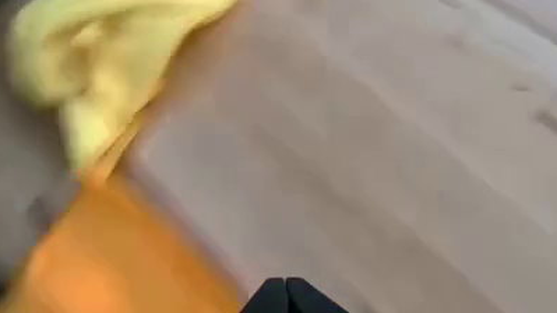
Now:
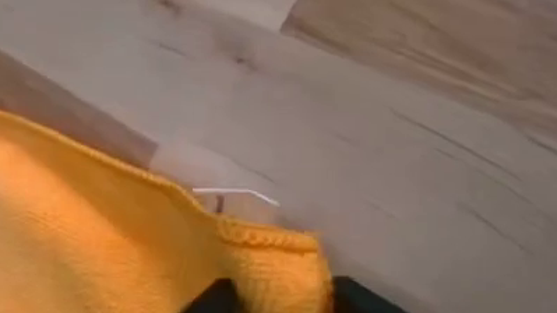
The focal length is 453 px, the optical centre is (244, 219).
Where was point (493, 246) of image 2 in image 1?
out of view
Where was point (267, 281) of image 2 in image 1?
out of view
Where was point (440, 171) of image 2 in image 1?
out of view
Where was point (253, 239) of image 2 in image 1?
out of view
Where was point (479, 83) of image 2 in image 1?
out of view
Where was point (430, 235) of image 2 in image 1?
out of view
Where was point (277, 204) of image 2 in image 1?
out of view
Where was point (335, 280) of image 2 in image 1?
on the gripper
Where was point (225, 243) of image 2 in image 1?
out of view
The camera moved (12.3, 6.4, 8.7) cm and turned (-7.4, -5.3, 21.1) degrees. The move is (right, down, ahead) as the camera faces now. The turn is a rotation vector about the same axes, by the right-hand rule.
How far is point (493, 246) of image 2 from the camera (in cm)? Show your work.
Match in image 1: out of view, so can't triangulate
Depth ≈ 9.4 cm
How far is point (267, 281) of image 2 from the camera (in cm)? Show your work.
Match in image 1: out of view, so can't triangulate
Depth ≈ 10.2 cm
